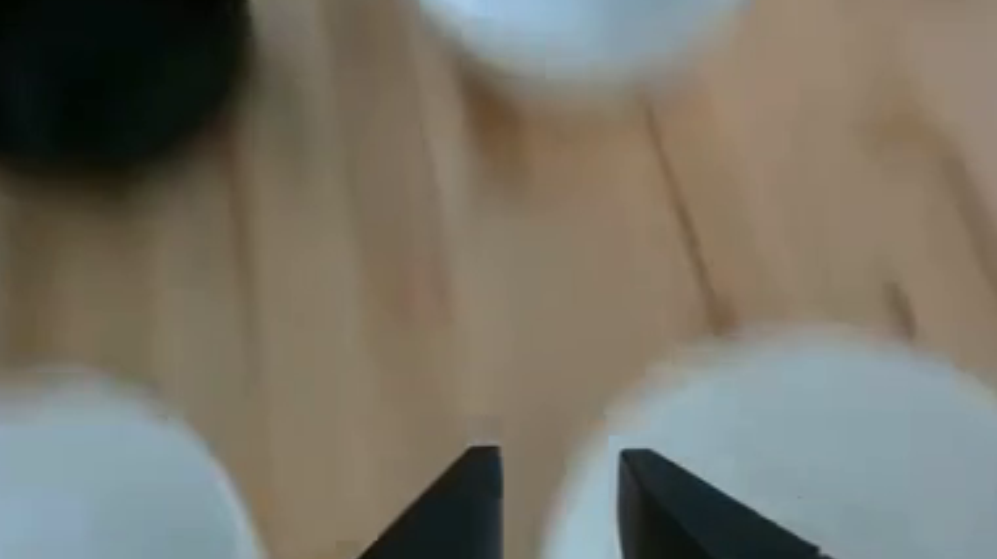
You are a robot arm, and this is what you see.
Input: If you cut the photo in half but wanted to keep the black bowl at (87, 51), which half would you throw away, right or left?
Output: right
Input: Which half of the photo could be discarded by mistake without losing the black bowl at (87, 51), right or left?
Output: right
